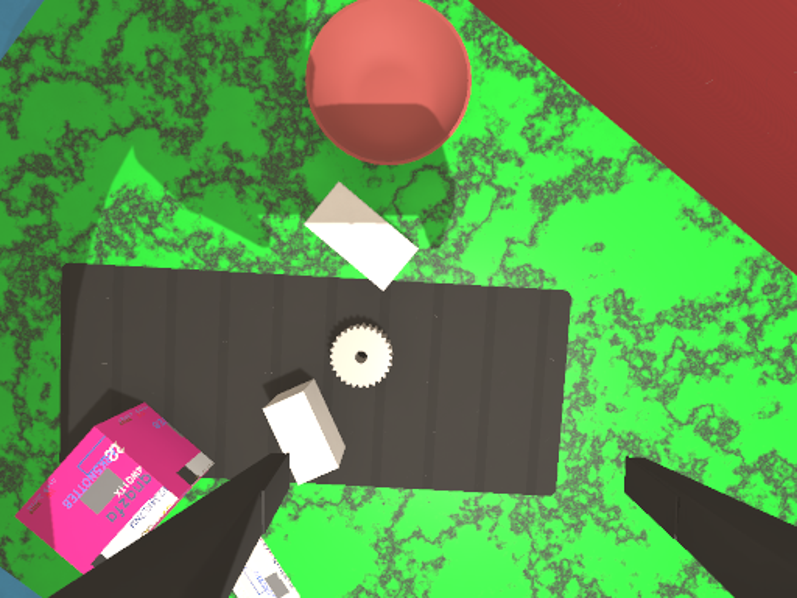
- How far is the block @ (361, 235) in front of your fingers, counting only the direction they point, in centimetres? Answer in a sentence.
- In the gripper's forward direction, the gap from the tips to the block @ (361, 235) measures 20.5 cm.
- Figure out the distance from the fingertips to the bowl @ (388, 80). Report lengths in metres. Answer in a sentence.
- The separation between the fingertips and the bowl @ (388, 80) measures 0.339 m.
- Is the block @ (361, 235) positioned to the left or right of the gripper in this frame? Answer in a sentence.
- Aligning the TCP with the block @ (361, 235) requires a shift to the left.
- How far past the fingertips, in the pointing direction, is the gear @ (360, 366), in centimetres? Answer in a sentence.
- Measured along the approach axis, the fingertips are short of the gear @ (360, 366) by 20.7 cm.
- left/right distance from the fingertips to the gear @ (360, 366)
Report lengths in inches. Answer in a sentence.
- In the left-right direction, the gear @ (360, 366) is displaced from the claw by 2.2 in left.
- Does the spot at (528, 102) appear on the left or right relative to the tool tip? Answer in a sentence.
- Horizontally, the spot at (528, 102) is offset from the gripper to the right.
